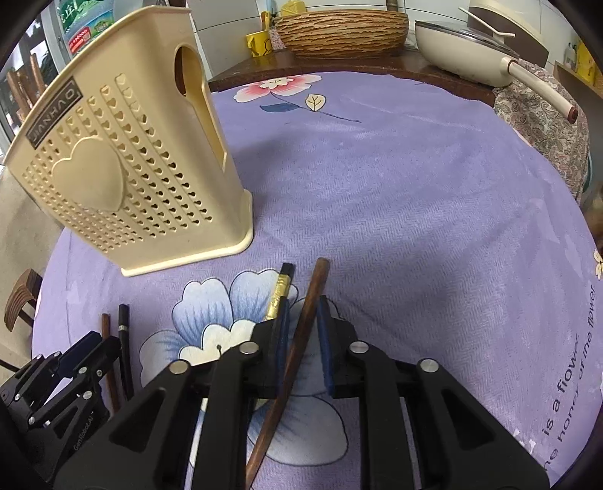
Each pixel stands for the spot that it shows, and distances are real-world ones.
distance between the spot at (268, 77) and the spot at (432, 325) - 613 mm.
viewer distance to the spot at (489, 148) - 164 mm.
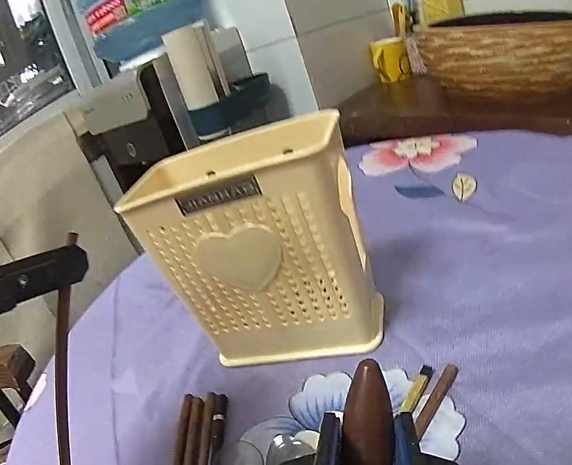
distance between the spot at (27, 174) and the spot at (99, 89) - 272 mm.
viewer distance to the spot at (27, 174) - 917 mm.
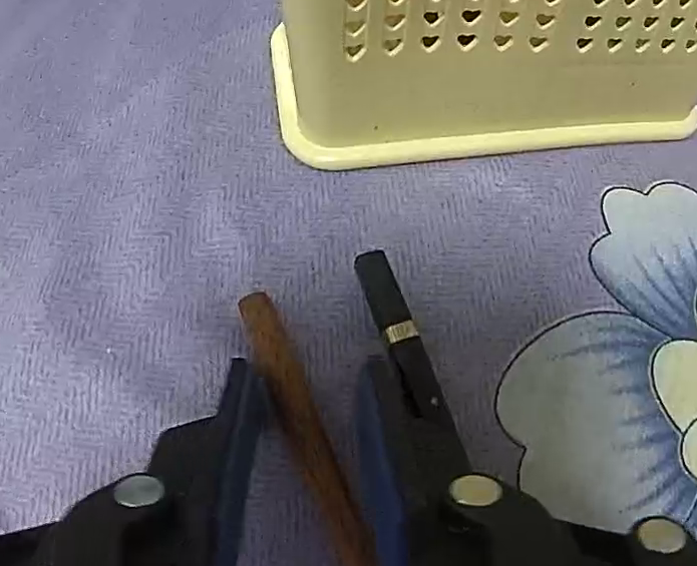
distance between the spot at (526, 535) and the spot at (200, 0) - 188 mm.
viewer distance to the spot at (292, 321) - 138 mm.
